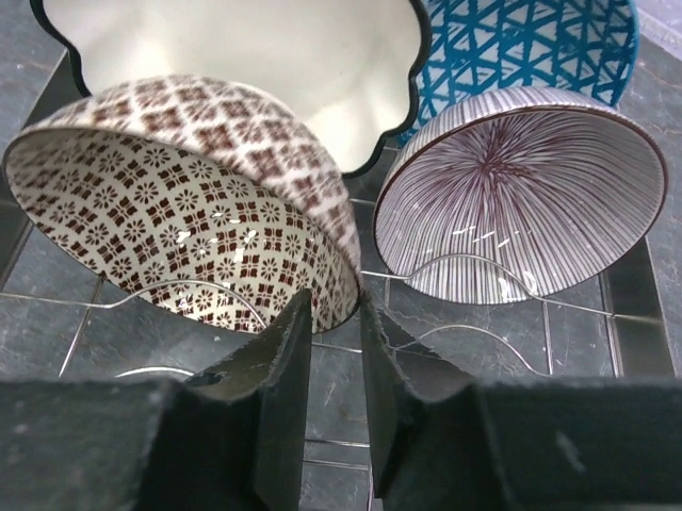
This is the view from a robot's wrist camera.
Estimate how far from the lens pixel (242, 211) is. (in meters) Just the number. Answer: 0.182
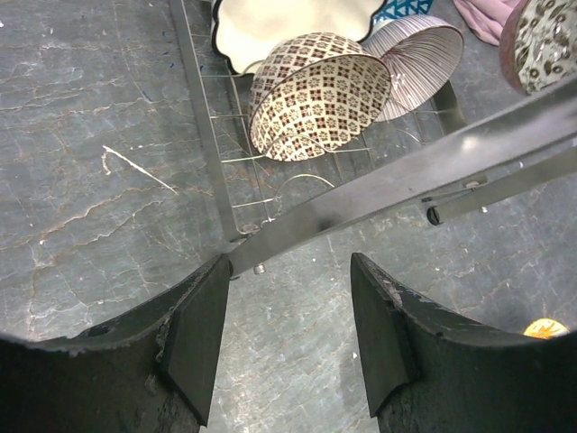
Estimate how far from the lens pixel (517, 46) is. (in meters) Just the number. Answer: 0.319
